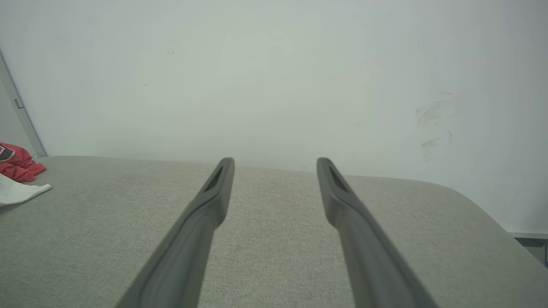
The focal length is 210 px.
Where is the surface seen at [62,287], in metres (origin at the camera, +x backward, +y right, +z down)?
(-0.217, -0.235, 0.152)

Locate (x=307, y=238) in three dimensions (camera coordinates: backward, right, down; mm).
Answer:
(-288, 47, 121)

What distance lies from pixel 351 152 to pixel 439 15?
397mm

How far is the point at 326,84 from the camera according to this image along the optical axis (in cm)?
56.8

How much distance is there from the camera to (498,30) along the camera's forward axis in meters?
0.475

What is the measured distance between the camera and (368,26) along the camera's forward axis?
0.506m

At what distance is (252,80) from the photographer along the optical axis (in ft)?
1.925

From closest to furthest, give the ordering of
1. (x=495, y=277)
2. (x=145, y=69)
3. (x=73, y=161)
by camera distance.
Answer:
(x=495, y=277), (x=73, y=161), (x=145, y=69)

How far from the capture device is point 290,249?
0.272m

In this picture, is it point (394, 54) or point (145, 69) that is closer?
point (394, 54)

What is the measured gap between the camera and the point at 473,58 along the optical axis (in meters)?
0.505

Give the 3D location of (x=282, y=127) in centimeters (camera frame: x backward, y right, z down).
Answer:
(-62.9, 2.9, -7.3)

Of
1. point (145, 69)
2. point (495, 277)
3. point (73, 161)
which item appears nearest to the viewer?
point (495, 277)

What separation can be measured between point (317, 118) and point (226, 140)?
0.959 ft

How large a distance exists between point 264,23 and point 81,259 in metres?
0.583

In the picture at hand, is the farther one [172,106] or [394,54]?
[172,106]

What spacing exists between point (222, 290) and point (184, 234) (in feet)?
0.652

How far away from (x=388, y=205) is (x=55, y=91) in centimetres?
104.8

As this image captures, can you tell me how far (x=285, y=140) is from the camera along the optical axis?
64.5 centimetres

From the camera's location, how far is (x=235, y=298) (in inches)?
8.45

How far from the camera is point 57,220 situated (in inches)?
12.00

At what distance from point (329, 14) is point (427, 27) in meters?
0.238
